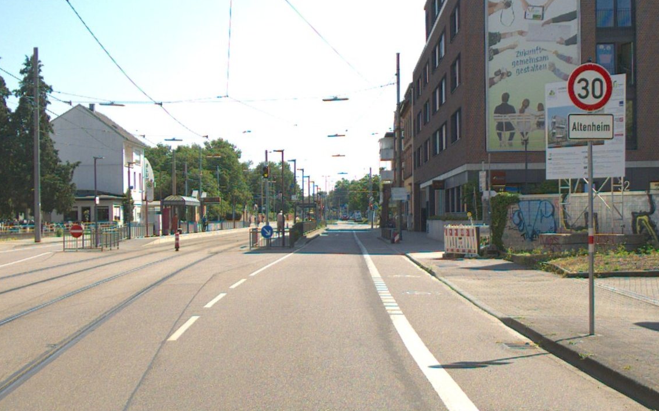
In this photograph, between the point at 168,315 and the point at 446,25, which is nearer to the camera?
the point at 168,315

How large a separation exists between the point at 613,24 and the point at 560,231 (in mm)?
21826

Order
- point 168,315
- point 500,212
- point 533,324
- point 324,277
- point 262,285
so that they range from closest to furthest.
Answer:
point 533,324 < point 168,315 < point 262,285 < point 324,277 < point 500,212

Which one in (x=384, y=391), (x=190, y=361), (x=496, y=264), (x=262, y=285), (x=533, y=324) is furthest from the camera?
(x=496, y=264)

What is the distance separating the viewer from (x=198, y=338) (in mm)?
12214

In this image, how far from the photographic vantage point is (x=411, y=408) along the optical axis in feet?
25.4

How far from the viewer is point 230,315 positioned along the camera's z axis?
1507 centimetres

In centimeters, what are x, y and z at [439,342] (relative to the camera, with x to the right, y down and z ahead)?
(142, 170, 1209)

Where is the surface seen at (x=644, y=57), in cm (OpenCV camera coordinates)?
(1667, -744, 4920)

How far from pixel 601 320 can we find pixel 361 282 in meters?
9.73

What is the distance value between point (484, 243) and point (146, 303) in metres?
19.4

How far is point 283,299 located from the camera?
17904mm

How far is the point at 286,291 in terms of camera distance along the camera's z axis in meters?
19.8

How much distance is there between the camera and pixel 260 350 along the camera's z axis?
11210 millimetres

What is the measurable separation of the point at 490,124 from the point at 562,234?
826 inches

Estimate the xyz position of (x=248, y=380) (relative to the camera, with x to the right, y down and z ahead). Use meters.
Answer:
(-0.78, 1.61, 9.01)

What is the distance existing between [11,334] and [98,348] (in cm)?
212

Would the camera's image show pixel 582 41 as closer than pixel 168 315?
No

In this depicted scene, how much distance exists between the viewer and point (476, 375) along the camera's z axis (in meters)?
9.42

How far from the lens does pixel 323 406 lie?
7.80 m

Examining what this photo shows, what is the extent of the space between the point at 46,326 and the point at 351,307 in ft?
17.9

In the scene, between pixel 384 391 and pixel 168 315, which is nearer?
pixel 384 391

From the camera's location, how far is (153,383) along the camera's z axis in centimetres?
885
